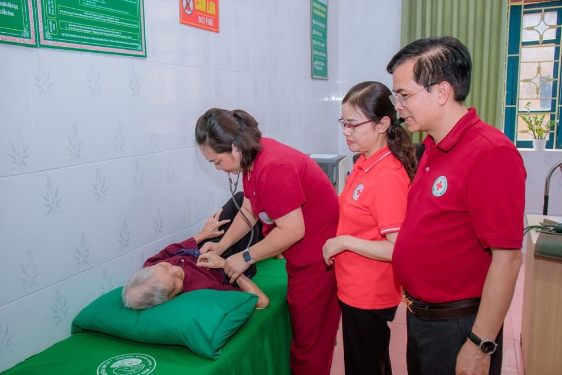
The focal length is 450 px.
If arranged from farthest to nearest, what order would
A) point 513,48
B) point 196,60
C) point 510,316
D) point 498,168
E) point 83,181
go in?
point 513,48, point 510,316, point 196,60, point 83,181, point 498,168

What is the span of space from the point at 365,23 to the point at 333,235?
3.12 m

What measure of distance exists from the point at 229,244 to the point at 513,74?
3469 mm

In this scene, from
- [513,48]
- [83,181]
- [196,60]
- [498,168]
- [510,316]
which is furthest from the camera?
[513,48]

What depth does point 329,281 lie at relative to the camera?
190 centimetres

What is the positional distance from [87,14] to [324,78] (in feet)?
8.80

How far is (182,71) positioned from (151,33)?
0.26 metres

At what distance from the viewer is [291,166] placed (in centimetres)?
171

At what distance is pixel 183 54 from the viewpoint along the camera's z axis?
2.28 metres

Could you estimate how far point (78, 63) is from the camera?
170cm

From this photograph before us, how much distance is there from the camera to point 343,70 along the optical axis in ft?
14.9

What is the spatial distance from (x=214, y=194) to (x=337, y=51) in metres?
2.53

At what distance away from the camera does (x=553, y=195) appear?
4.02 m

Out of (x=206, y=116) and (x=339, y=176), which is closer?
(x=206, y=116)

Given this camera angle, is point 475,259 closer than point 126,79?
Yes

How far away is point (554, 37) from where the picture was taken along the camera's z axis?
416cm

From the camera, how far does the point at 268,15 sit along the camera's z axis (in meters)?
3.08

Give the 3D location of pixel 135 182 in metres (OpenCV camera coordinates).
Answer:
(-0.65, -0.02, 2.01)

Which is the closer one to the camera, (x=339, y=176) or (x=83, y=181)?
(x=83, y=181)

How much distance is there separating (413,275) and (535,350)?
1424mm

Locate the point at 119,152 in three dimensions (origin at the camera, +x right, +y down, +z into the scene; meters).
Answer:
(-0.69, -0.15, 1.92)

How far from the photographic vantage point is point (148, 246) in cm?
213

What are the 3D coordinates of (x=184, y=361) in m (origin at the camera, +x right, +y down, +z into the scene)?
(-0.33, 0.59, 1.54)
